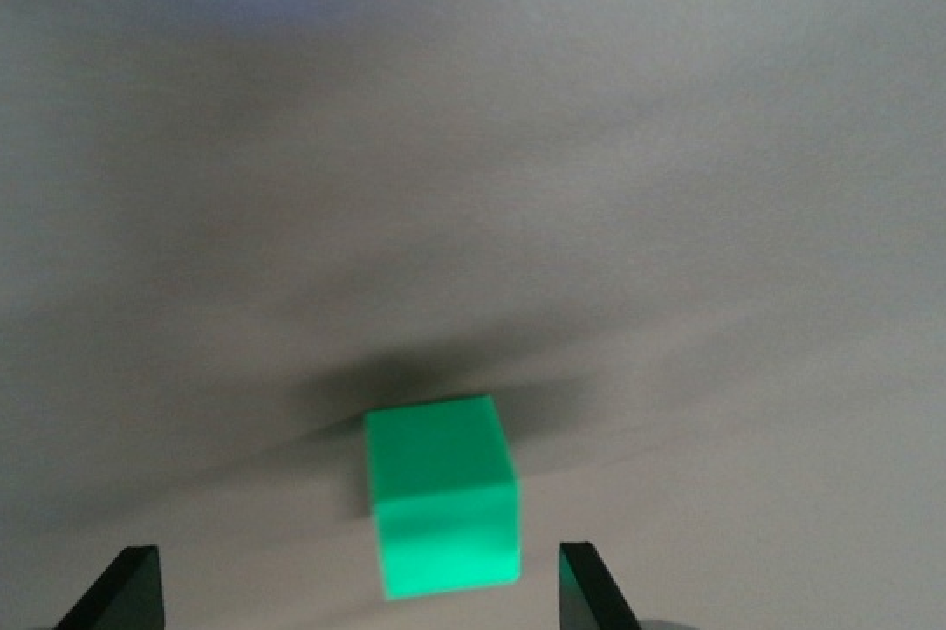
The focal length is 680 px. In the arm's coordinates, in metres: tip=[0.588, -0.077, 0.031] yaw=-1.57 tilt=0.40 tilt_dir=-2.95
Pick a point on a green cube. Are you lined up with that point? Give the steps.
Green cube: at (444, 494)
Going straight down, the gripper lands at: (355, 438)
Offset right in the image ≈ 0.020 m
Offset up in the image ≈ 0.015 m, after correcting for the viewing angle (in raw pixels, the point is below the landing spot)
Image right, in the arm's axes = (cos(yaw), sin(yaw)) = (cos(-1.57), sin(-1.57)) = (0.001, -1.000)
Image up, in the arm's axes = (-sin(yaw), cos(yaw)) = (1.000, 0.001)
Move = offset right × image right + offset up × image up = 0.020 × (0.001, -1.000) + 0.015 × (1.000, 0.001) = (0.015, -0.020) m
Goal = tip + move = (0.588, -0.077) + (0.015, -0.020) = (0.603, -0.097) m
Distance to move = √(0.015² + (-0.020)²) = 0.025 m
Lined up (within 0.02 m)? 0.025 ≥ 0.02, so no
